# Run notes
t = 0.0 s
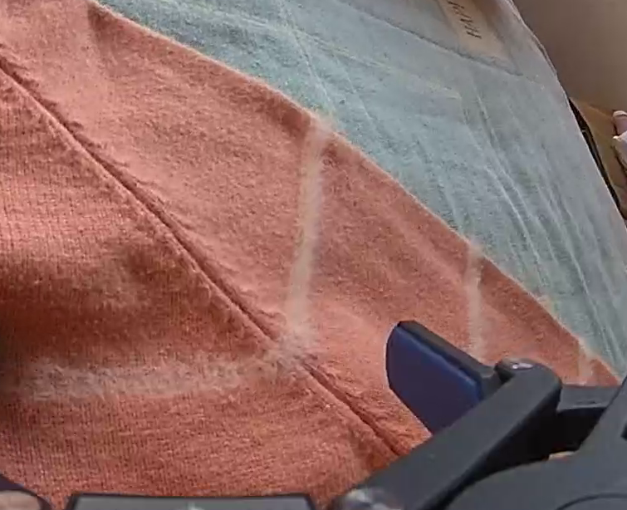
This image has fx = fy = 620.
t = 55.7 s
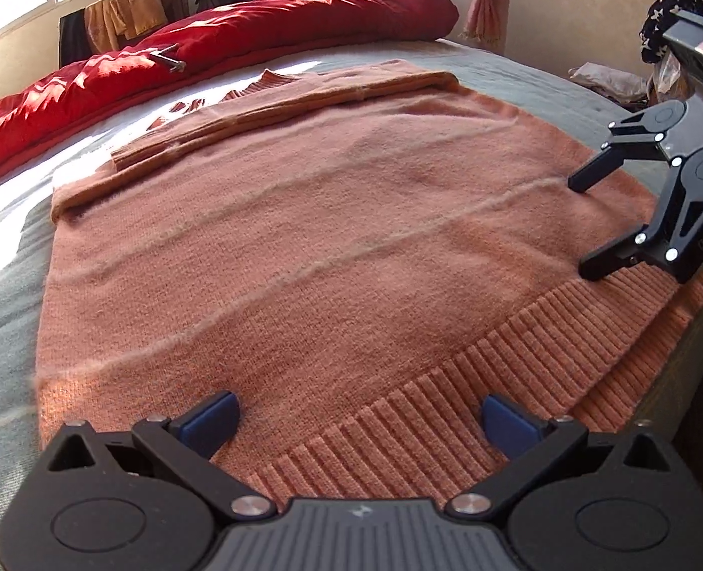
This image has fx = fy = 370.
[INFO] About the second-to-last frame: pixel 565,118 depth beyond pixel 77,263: 0.40 m.
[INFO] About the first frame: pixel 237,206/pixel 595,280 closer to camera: Pixel 237,206.
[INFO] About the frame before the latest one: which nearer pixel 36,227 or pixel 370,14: Pixel 36,227.
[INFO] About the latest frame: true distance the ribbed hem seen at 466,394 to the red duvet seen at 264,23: 0.82 m.
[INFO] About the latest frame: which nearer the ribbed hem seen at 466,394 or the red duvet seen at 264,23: The ribbed hem.
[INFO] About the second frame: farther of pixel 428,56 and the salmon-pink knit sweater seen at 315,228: Pixel 428,56.
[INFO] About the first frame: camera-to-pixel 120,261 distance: 0.17 m.
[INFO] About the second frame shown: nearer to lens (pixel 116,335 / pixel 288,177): Pixel 116,335.
